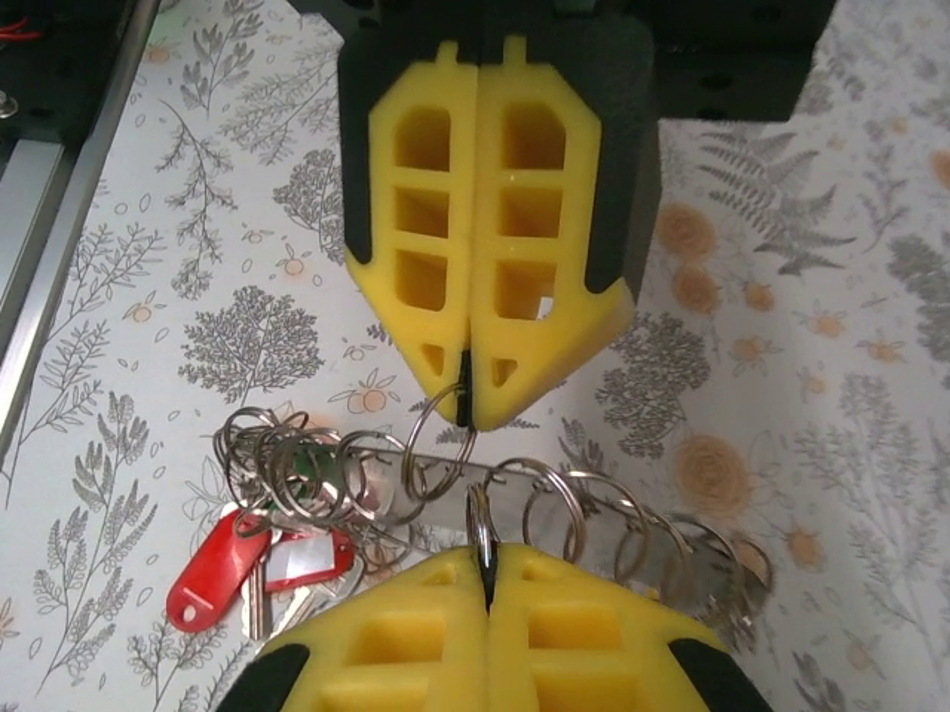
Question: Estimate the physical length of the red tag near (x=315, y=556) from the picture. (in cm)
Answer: I make the red tag near (x=315, y=556) about 3.4 cm.

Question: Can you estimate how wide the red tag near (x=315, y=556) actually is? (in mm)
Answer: Around 20 mm, I'd say.

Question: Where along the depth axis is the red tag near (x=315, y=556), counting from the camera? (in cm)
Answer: 23.2 cm.

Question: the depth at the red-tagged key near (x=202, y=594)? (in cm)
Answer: Somewhere near 21.7 cm.

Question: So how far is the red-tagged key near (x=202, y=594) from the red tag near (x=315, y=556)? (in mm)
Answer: About 42 mm apart.

